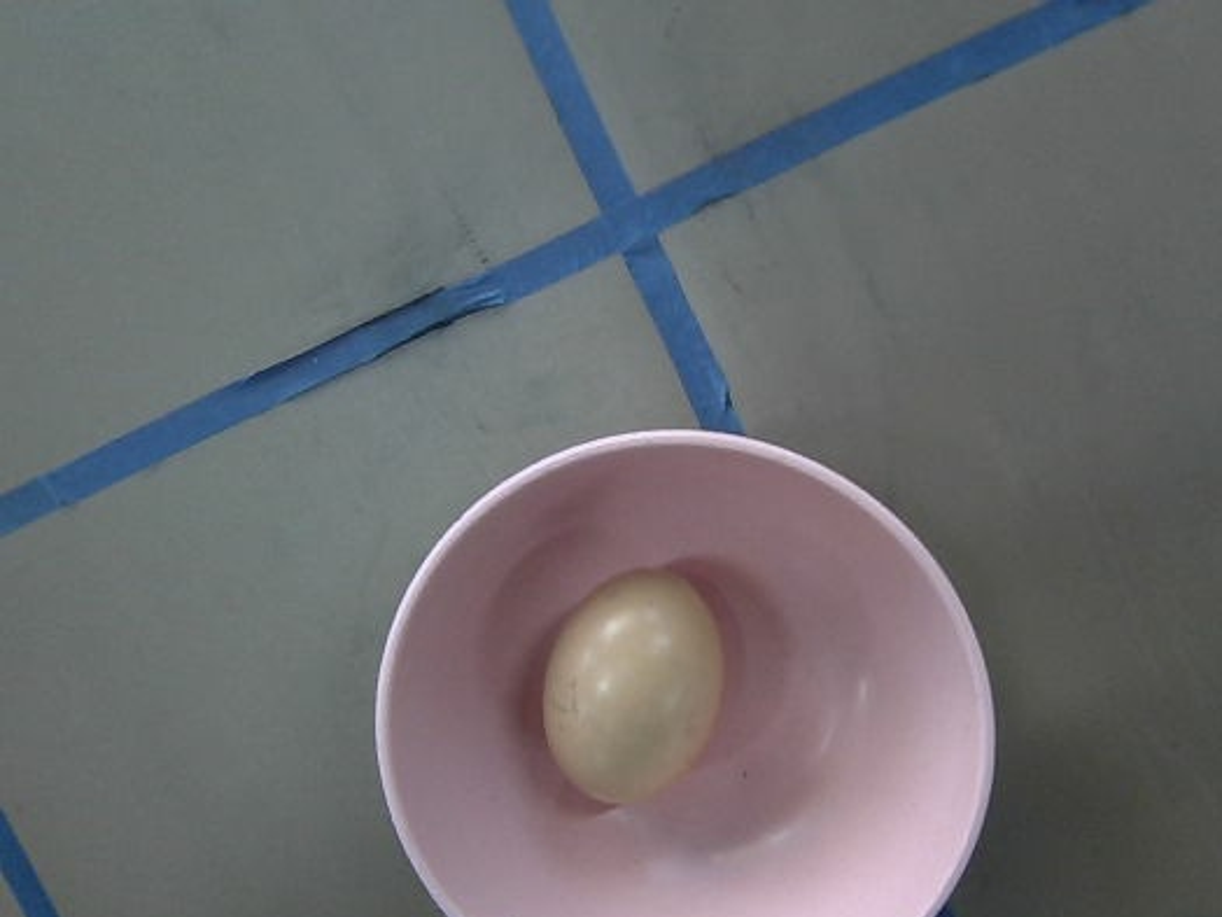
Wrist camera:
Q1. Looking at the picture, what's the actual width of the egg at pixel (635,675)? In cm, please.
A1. 4.3 cm wide.

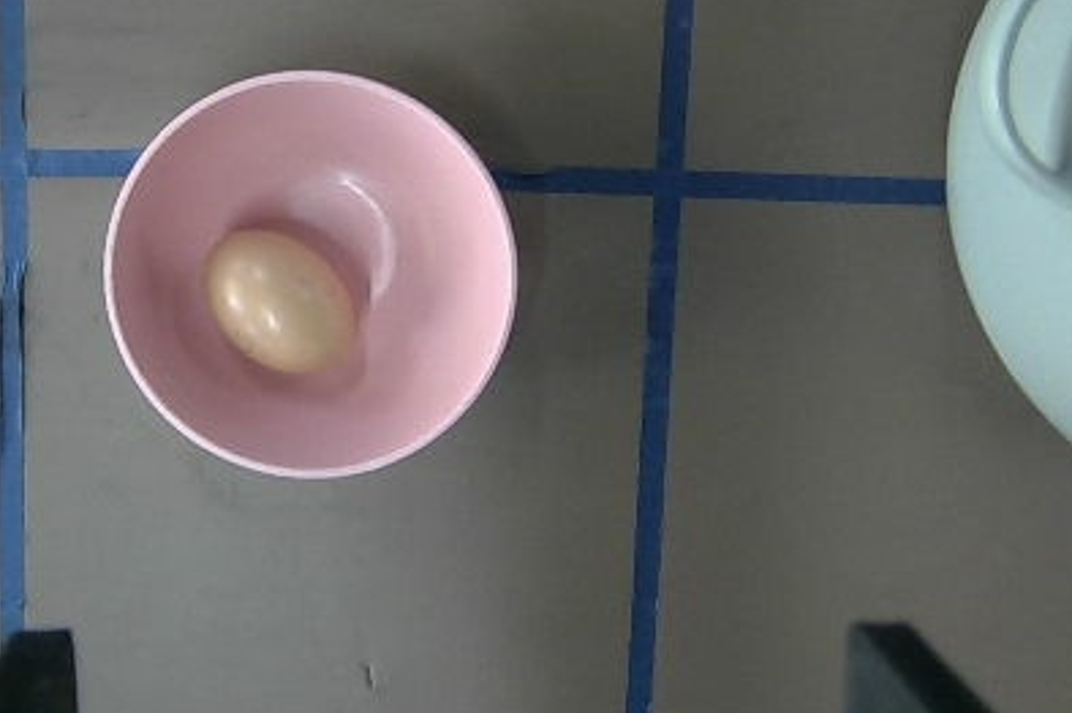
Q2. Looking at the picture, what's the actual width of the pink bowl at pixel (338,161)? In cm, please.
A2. 13.3 cm wide.

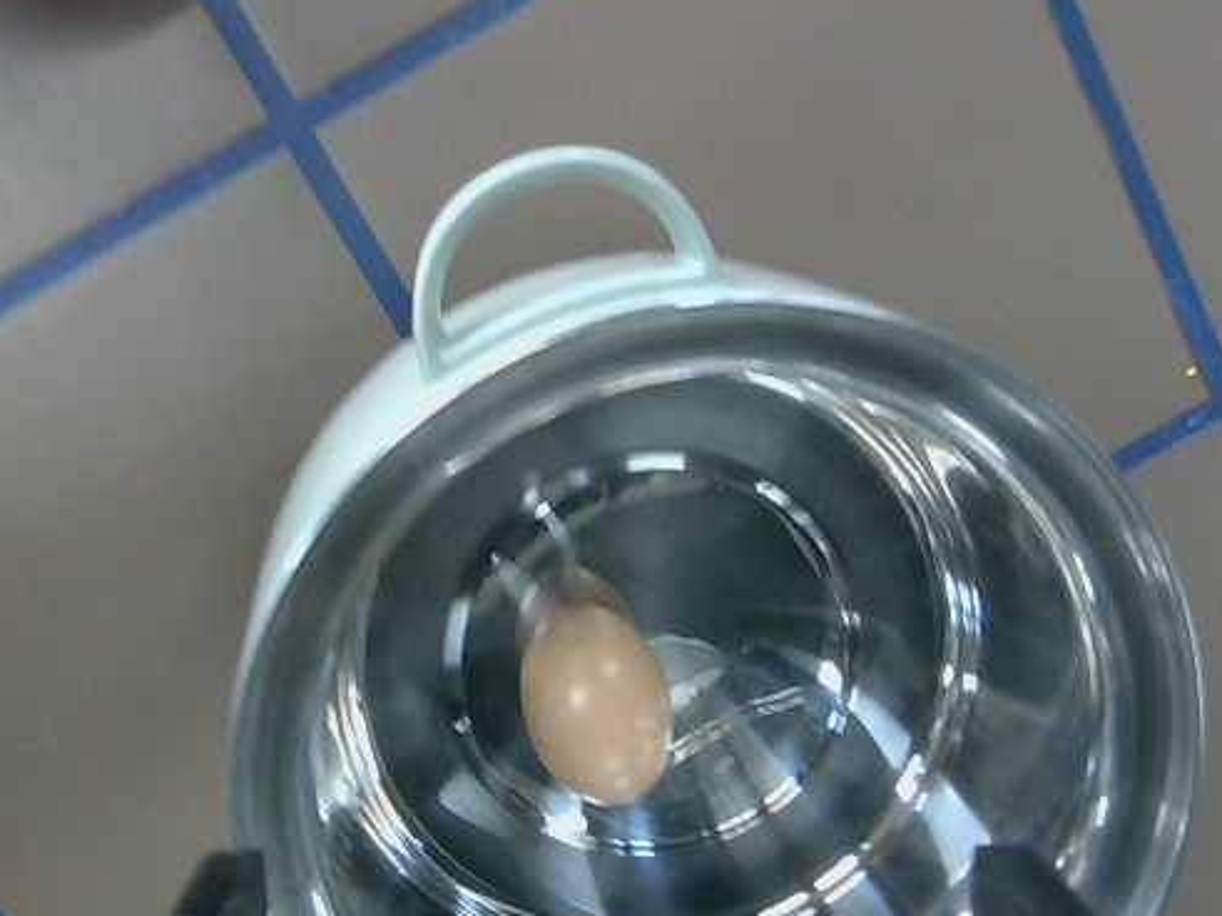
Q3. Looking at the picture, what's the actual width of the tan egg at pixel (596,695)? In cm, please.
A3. 4.2 cm wide.

